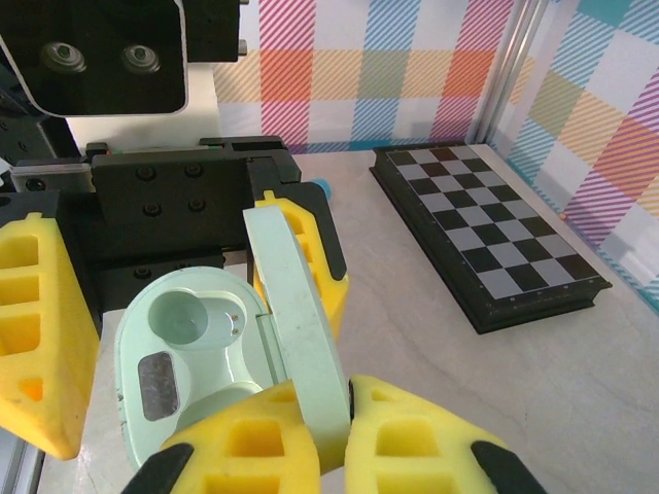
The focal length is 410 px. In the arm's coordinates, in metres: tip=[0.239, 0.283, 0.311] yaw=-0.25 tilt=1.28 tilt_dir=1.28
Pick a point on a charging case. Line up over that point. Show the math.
Charging case: pixel (206, 309)
Spot straight below the gripper: (331, 400)
Offset right in the image ≈ -0.033 m
Offset up in the image ≈ 0.024 m
Image right, in the arm's axes = (cos(yaw), sin(yaw)) = (cos(-0.25), sin(-0.25)) = (0.969, -0.247)
Image up, in the arm's axes = (-sin(yaw), cos(yaw)) = (0.247, 0.969)
Move = offset right × image right + offset up × image up = -0.033 × (0.969, -0.247) + 0.024 × (0.247, 0.969) = (-0.026, 0.031) m
Goal = tip + move = (0.239, 0.283) + (-0.026, 0.031) = (0.213, 0.314) m
Distance to move = √((-0.026)² + 0.031²) = 0.040 m
Lined up to begin with (within 0.02 m)? 0.040 ≥ 0.02, so no
